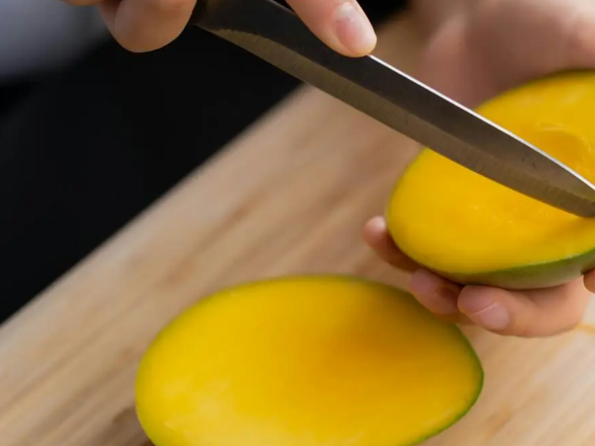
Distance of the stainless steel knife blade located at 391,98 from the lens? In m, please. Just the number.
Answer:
0.495
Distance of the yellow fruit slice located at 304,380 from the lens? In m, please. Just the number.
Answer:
0.520
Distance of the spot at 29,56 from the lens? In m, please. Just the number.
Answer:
0.692
